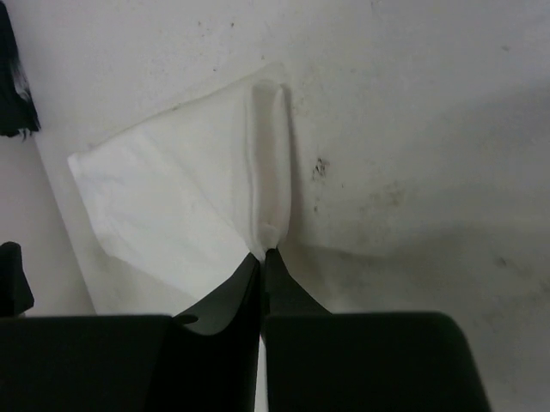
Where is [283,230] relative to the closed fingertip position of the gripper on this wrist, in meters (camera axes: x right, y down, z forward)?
(0.008, -0.009, 0.007)

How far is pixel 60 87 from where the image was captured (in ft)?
1.317

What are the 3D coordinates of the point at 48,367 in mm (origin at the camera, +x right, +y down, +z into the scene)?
(-21, 15, 31)

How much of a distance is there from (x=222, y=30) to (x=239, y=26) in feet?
0.042

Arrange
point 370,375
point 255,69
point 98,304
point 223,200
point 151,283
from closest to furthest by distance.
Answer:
point 370,375, point 255,69, point 223,200, point 151,283, point 98,304

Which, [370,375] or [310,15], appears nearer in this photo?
[370,375]

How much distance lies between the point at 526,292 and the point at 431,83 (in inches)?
2.47

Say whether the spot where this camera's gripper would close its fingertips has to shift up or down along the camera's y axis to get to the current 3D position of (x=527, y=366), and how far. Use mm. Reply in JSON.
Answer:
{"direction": "down", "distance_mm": 26}

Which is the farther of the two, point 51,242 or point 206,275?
point 51,242

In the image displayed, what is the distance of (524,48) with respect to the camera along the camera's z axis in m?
0.077

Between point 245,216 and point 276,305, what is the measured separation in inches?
3.45

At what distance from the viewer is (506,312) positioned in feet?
0.315

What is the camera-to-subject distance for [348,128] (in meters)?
0.118

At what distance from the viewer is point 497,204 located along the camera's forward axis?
0.090 meters

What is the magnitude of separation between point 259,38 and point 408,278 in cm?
10.9

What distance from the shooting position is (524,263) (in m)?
0.089

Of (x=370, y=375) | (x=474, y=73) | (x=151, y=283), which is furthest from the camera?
(x=151, y=283)

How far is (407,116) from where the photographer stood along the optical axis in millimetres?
101

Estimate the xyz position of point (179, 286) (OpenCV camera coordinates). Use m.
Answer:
(-0.082, 0.065, 0.286)

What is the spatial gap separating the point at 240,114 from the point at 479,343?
5.06 inches

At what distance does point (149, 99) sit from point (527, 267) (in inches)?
8.89

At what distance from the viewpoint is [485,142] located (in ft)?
0.288

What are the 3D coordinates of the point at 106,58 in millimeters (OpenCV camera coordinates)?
(-135, -120, 266)

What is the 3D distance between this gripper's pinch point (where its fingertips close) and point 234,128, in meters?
0.062

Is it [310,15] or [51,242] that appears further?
[51,242]

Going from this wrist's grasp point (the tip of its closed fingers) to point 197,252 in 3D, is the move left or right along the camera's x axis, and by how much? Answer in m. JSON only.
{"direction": "left", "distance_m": 0.051}

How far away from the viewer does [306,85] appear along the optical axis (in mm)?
127
